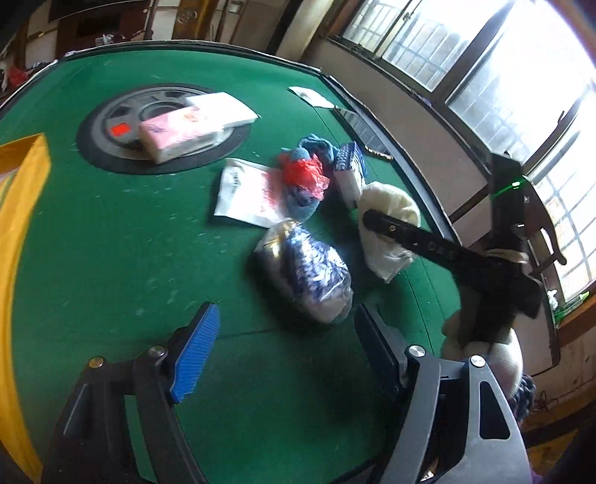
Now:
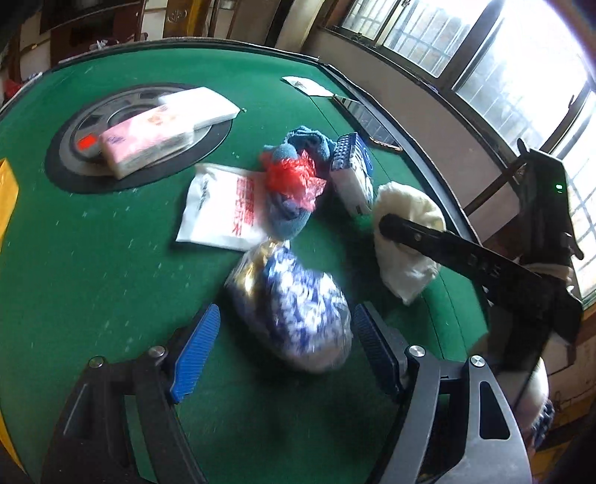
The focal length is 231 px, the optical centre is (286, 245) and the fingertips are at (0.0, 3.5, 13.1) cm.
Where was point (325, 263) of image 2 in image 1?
[329, 240]
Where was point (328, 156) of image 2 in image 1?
[333, 160]
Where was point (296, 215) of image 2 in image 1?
[308, 203]
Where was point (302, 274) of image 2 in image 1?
[316, 243]
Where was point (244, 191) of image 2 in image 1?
[267, 183]
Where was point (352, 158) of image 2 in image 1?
[352, 162]
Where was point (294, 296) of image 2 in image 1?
[311, 257]
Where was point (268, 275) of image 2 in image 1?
[290, 242]
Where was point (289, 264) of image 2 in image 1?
[306, 236]
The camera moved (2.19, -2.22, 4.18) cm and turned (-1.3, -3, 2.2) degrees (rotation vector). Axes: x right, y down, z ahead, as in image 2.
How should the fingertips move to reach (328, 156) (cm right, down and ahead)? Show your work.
In image 1: (333, 160)
Lens distortion: small
Corrected for the turn = (333, 160) rotated by (1.3, 3, -2.2) degrees = (343, 151)
Disparity in x = 343 - 328 = 15 px
Pixels from centre = 343 - 286 = 57 px
Depth = (focal length * move right - pixels from centre * move ahead) / disparity = (231 * 2.19 - 57 * 4.18) / 15 = (505.89 - 238.26) / 15 = 267.63 / 15 = 17.8 cm
Right of the camera ~ 3.5 cm
Down from the camera ~ -7.4 cm
From the fingertips = (right, down, depth) - fingertips = (3.5, -7.4, 17.8) - (0.0, 3.5, 13.1) = (3.5, -10.9, 4.7) cm
Between the fingers? no
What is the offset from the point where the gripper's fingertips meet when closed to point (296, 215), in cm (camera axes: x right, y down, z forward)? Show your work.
In image 1: (308, 203)
Lens distortion: small
Corrected for the turn = (308, 203) rotated by (1.3, 3, -2.2) degrees = (319, 196)
Disparity in x = 319 - 296 = 23 px
Pixels from centre = 319 - 286 = 33 px
Depth = (focal length * move right - pixels from centre * move ahead) / disparity = (231 * 2.19 - 33 * 4.18) / 23 = (505.89 - 137.94) / 23 = 367.95 / 23 = 16.0 cm
Right of the camera = (x - centre x) * depth / focal length = (296 - 286) * 16.0 / 231 = 0.7 cm
Down from the camera = (y - centre y) * depth / focal length = (215 - 245) * 16.0 / 231 = -2.1 cm
From the fingertips = (right, down, depth) - fingertips = (0.7, -2.1, 16.0) - (0.0, 3.5, 13.1) = (0.7, -5.6, 2.9) cm
Between the fingers? no
